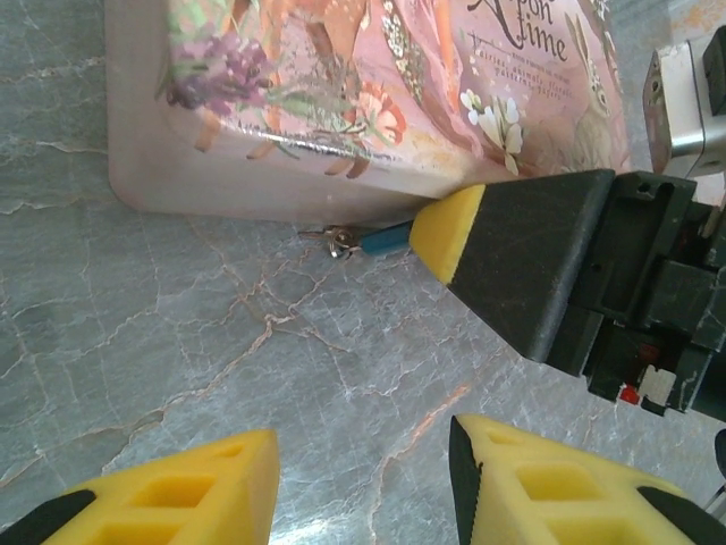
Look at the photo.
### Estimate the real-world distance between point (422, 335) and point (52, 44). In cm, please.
~20.5 cm.

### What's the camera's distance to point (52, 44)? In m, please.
~0.154 m.

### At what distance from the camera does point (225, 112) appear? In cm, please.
~9.9 cm.

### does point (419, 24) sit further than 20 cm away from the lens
No.

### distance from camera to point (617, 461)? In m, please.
~0.372 m.

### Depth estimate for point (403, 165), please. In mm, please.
~131 mm.

